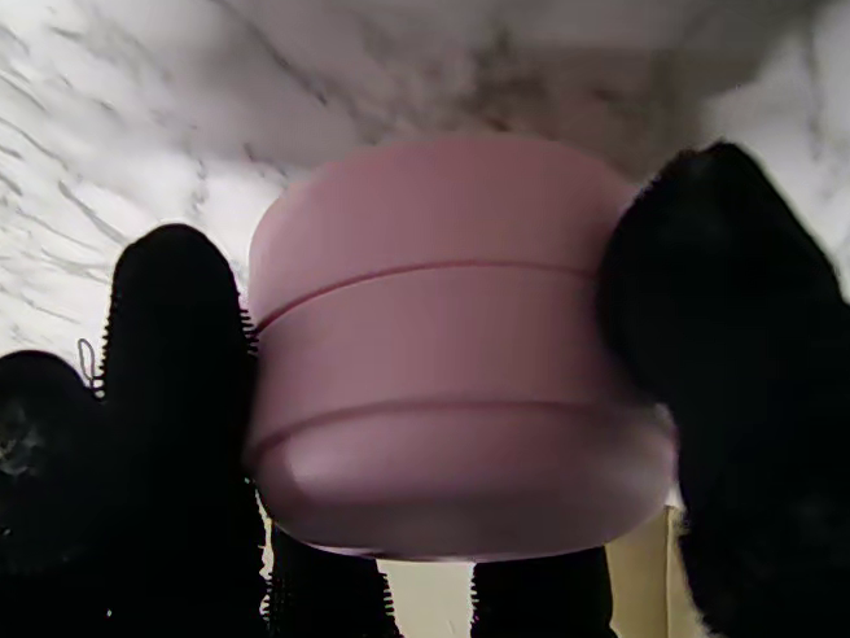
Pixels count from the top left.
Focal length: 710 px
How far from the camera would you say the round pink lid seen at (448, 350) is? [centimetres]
The camera is 8.3 cm from the round pink lid seen at (448, 350).
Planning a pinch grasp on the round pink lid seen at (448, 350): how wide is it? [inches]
1.8 in wide.
